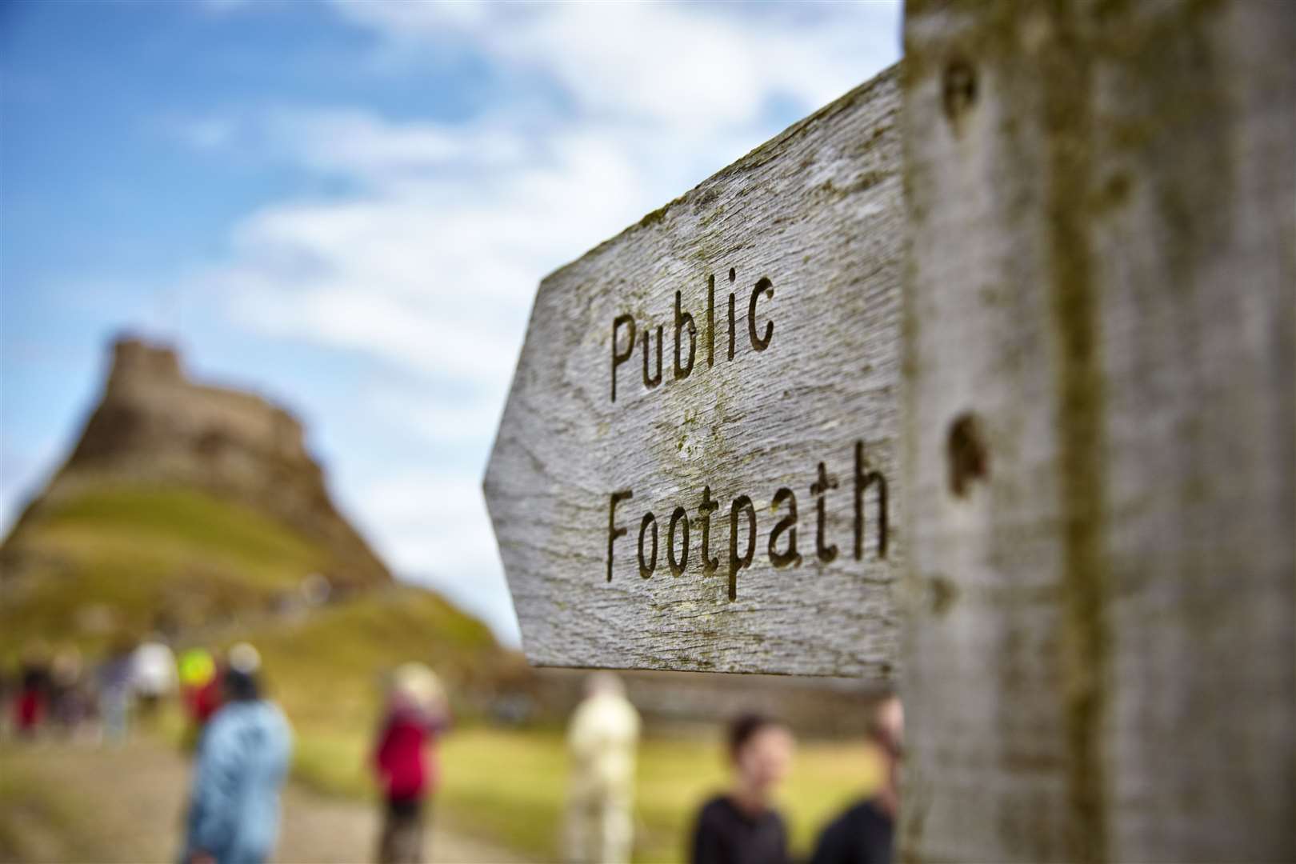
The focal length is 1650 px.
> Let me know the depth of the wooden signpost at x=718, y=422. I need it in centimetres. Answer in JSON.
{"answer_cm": 53}
